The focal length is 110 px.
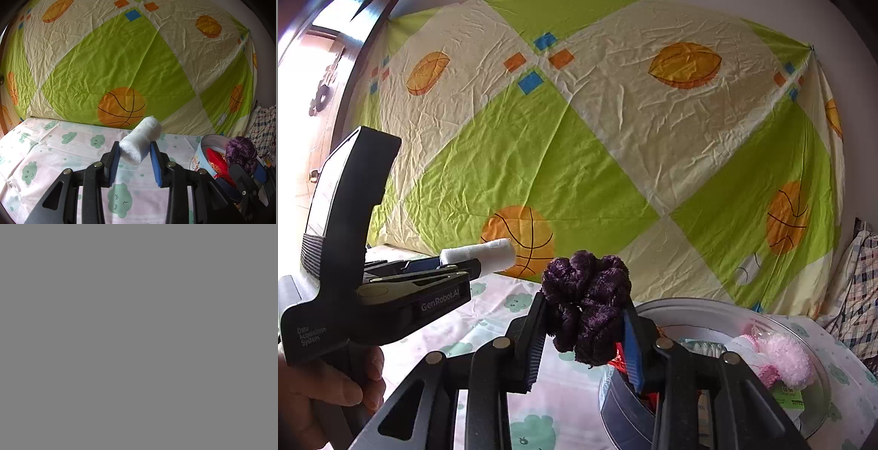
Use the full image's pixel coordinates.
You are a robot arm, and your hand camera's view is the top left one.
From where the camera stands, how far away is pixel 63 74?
0.245 metres

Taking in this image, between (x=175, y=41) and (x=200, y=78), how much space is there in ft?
0.485

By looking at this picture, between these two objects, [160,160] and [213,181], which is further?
[160,160]

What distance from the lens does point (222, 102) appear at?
1.149 ft

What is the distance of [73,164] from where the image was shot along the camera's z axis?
191mm

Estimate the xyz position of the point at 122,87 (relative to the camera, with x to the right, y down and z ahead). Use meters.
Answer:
(-0.034, -0.084, 0.282)

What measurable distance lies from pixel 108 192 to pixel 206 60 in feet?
1.483

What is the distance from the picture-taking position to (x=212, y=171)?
13.9cm

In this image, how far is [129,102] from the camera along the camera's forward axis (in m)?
0.305

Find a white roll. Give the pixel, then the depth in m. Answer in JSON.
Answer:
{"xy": [140, 142], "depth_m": 0.109}

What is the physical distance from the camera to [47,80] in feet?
0.795

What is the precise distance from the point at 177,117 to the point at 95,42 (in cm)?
36.5

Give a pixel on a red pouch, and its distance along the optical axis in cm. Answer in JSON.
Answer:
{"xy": [216, 162], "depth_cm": 13.3}

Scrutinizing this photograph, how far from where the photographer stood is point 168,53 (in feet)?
0.809

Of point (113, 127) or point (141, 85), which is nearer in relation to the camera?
point (141, 85)

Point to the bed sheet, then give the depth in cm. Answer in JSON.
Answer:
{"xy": [51, 155], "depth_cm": 19.1}

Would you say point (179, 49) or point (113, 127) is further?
point (113, 127)

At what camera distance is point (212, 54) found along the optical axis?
24.7 cm

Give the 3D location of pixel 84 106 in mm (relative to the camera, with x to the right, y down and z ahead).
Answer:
(-156, -36, 299)

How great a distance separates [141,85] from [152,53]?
0.319 feet
